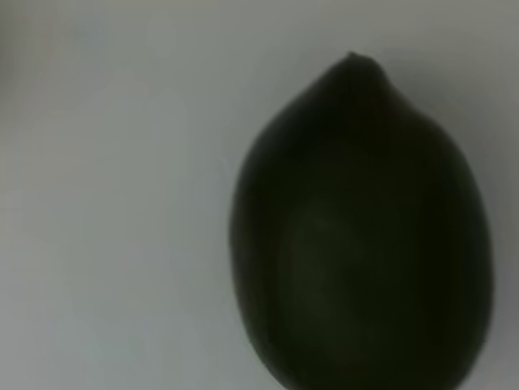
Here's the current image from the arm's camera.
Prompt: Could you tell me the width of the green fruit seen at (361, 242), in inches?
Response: Edge to edge, the green fruit seen at (361, 242) spans 2.8 inches.

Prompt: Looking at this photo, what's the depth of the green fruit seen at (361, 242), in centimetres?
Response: The green fruit seen at (361, 242) lies at roughly 19.8 centimetres from the camera.

